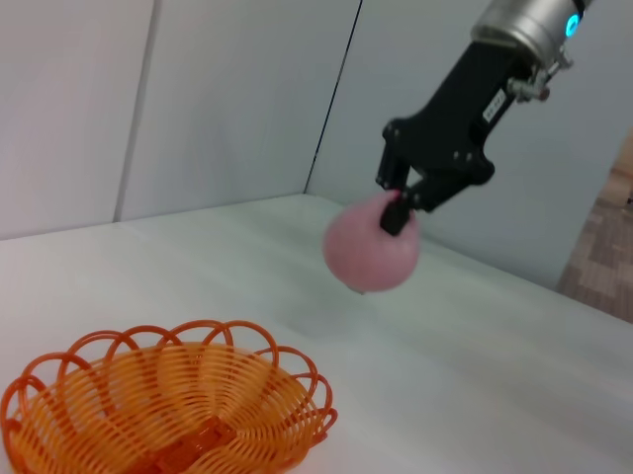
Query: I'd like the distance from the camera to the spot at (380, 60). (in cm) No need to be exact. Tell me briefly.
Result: In camera coordinates, the spot at (380, 60) has a depth of 83 centimetres.
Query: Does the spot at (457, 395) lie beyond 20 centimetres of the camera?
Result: yes
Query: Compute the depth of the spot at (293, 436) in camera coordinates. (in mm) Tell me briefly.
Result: In this image, the depth of the spot at (293, 436) is roughly 317 millimetres.
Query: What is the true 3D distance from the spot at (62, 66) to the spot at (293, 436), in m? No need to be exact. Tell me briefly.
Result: As the crow flies, the spot at (62, 66) to the spot at (293, 436) is 0.33 metres.
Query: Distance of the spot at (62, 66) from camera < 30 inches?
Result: yes
